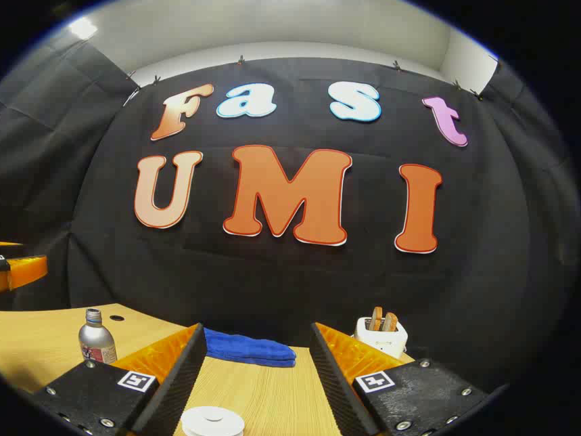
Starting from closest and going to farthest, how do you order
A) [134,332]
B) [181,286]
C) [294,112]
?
[134,332]
[181,286]
[294,112]

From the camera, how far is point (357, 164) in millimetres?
626

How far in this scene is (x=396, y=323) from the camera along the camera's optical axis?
1.377 ft

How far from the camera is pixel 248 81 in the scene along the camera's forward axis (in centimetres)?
81.6

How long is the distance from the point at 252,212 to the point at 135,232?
481 mm

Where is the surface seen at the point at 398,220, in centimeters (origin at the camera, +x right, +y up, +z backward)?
(32.2, -0.3, -59.2)

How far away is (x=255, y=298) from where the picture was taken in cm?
63.3

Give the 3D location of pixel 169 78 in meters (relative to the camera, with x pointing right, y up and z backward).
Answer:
(-0.686, 1.010, -0.923)

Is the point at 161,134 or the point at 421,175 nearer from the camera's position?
the point at 421,175

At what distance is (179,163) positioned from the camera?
2.325 feet

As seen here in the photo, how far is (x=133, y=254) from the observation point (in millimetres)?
670

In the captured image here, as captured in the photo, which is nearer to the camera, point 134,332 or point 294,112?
point 134,332

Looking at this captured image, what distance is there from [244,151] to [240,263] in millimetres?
419

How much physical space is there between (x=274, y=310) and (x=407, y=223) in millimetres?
506

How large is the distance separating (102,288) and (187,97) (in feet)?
3.615

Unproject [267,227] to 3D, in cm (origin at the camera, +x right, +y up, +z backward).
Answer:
(-6.9, -3.3, -65.1)

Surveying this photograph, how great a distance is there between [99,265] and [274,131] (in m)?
0.945

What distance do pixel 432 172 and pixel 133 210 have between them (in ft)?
3.556

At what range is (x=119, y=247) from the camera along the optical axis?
0.679 meters

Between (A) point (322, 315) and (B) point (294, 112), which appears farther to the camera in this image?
(B) point (294, 112)

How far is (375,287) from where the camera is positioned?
1.944ft

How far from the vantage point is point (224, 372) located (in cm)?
39.6

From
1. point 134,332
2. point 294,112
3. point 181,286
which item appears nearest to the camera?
point 134,332
